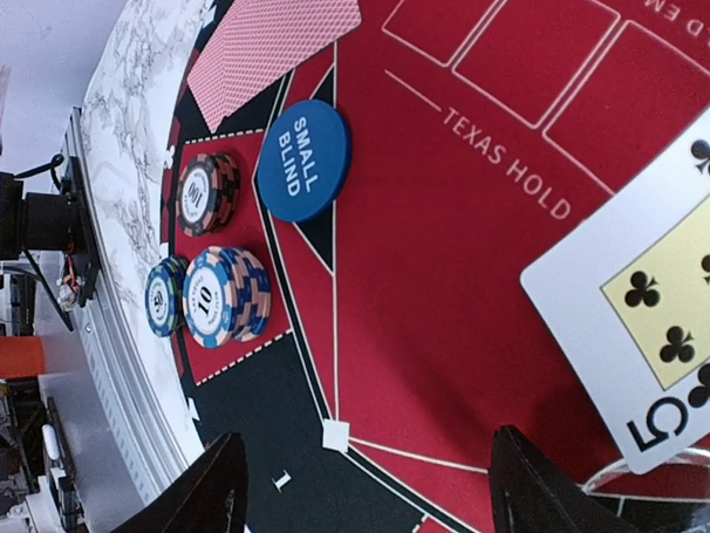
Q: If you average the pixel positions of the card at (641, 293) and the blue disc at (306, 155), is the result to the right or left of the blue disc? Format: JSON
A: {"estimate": "right"}
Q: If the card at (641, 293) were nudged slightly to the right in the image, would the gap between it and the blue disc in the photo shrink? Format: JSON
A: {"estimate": "no"}
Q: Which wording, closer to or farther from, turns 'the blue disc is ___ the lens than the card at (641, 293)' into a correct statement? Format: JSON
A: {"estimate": "farther from"}
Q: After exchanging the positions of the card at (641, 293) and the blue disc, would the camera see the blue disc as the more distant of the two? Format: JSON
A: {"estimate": "no"}
